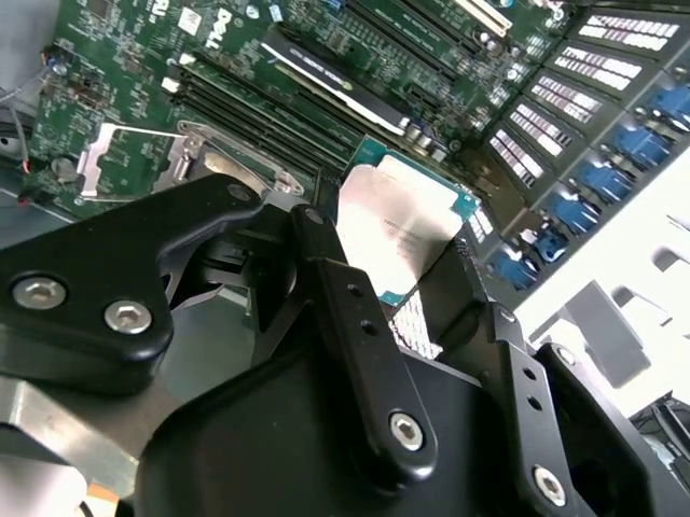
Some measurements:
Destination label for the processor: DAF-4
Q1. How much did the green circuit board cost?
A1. Can't tell from the photo.

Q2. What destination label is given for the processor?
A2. The destination label for the processor is DAF-4.

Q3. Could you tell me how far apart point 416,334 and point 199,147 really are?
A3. 209 mm

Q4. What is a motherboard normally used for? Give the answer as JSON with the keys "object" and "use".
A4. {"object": "motherboard", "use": "connecting the parts of a computer so they can work together"}

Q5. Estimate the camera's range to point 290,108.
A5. 299 mm

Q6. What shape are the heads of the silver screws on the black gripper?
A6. The screw heads are round.

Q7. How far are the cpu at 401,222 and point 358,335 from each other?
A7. 73 mm

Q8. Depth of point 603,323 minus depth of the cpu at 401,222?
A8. 161 mm

